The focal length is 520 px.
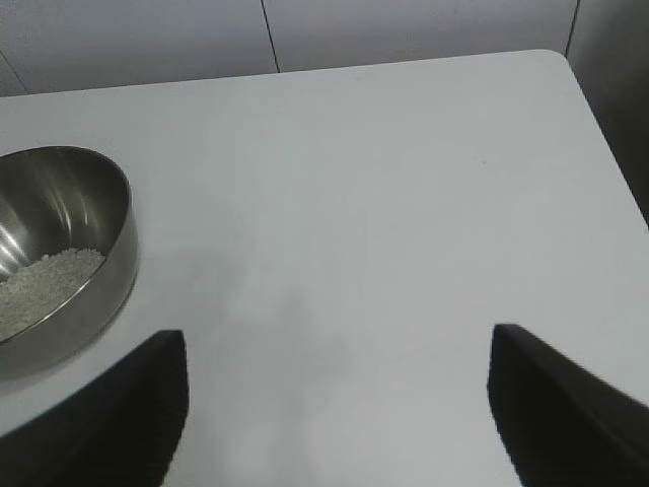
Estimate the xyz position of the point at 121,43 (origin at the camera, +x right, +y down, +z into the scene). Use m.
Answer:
(-0.274, -0.252, 0.697)

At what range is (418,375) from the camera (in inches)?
14.05

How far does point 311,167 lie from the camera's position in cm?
52.9

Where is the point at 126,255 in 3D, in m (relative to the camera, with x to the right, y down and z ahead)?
(-0.156, 0.017, 0.404)

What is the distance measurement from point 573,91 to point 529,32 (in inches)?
4.75

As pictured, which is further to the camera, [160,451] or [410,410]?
[410,410]

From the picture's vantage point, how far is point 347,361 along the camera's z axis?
1.215ft

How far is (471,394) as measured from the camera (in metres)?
0.344

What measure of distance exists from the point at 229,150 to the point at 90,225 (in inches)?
6.35

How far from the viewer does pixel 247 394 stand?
36.1 cm

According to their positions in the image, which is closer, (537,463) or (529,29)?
(537,463)

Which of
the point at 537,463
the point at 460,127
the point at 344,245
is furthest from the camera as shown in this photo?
the point at 460,127

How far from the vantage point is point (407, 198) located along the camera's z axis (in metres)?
0.483

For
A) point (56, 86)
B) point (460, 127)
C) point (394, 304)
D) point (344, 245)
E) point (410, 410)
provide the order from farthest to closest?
point (56, 86) → point (460, 127) → point (344, 245) → point (394, 304) → point (410, 410)

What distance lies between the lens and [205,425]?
34.8cm

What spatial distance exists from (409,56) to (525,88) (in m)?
0.164

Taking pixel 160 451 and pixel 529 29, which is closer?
pixel 160 451

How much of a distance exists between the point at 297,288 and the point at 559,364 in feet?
1.088

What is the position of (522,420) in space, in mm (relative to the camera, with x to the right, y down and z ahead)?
(39, 37, 104)

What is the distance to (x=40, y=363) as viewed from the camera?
37.1cm

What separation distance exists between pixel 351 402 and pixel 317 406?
2.3cm

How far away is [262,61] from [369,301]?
42.8 centimetres

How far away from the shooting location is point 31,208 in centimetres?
48.2
